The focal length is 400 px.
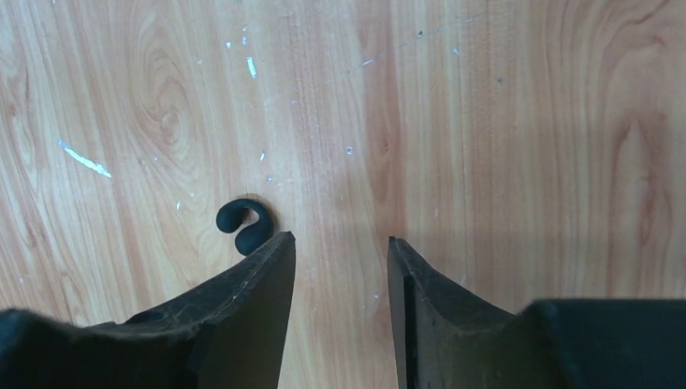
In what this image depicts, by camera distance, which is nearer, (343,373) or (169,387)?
(169,387)

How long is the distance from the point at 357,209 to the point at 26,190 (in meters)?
0.187

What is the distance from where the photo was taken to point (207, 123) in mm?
183

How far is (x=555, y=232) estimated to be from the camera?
0.158 meters

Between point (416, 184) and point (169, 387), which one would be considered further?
point (416, 184)

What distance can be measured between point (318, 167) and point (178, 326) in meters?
0.112

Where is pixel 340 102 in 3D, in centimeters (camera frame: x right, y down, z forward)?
(-0.1, -3.8, 16.5)

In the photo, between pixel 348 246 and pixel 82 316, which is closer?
pixel 348 246

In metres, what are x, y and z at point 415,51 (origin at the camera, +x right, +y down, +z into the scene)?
(0.028, -0.054, 0.152)

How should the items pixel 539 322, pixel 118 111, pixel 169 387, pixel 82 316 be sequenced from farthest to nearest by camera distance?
pixel 82 316
pixel 118 111
pixel 169 387
pixel 539 322

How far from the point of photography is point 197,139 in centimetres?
18.8

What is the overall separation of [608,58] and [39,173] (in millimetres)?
270

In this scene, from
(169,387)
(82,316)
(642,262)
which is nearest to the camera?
(169,387)

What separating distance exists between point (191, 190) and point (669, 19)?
7.93 inches

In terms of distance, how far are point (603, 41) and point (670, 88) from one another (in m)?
0.028

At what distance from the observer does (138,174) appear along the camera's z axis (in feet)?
0.661

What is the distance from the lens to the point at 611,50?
5.33 inches

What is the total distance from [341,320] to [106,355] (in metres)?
0.159

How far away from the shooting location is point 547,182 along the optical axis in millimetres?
153

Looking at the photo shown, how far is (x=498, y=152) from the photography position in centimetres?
15.5

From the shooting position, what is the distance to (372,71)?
0.520 feet

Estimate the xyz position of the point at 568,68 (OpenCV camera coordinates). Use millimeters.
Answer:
(81, -45, 140)

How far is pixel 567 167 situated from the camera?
0.491 feet
